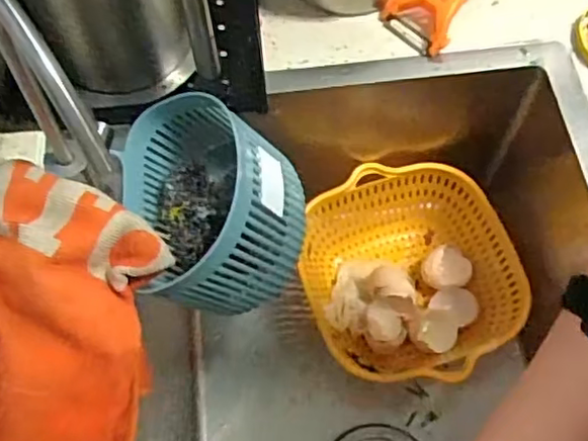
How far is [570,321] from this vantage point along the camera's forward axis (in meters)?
0.353

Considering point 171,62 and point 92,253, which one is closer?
point 92,253

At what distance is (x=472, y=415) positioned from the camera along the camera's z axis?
2.105 feet

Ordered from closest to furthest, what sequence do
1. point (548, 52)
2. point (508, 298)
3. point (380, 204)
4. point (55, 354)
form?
point (55, 354)
point (548, 52)
point (508, 298)
point (380, 204)

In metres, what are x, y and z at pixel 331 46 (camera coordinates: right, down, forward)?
(0.032, -0.151, 0.569)

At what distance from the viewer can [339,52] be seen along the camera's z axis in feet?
1.860

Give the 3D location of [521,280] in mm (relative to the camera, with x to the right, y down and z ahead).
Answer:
(212, 56, 614)

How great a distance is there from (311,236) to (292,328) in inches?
3.81

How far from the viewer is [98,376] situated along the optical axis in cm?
42.1

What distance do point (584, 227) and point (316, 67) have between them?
0.341 m

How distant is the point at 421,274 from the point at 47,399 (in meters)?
0.400

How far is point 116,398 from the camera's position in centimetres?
42.4

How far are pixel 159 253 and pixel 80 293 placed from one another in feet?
0.185

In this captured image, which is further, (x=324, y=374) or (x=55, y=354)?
(x=324, y=374)

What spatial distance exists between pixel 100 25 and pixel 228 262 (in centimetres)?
20.3

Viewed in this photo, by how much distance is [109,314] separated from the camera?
0.427m

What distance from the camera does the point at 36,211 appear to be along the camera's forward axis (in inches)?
16.79

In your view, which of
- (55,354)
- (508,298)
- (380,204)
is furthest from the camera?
(380,204)

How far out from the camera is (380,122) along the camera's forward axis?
0.654 metres

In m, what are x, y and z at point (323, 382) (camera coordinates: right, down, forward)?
(0.029, 0.162, 0.656)

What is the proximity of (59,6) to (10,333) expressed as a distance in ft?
0.753

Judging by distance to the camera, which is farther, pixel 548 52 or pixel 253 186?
pixel 548 52

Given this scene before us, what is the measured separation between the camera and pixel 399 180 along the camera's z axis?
0.667m
